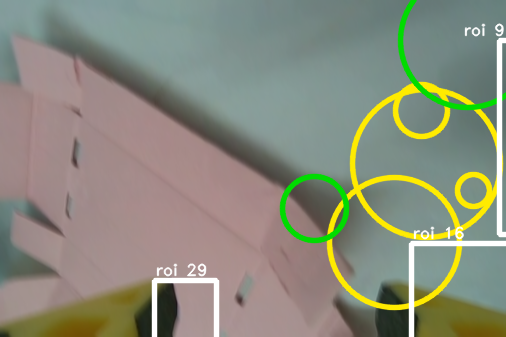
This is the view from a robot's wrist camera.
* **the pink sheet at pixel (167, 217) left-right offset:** left by 6.3 cm
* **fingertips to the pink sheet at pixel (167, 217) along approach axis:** 9.9 cm
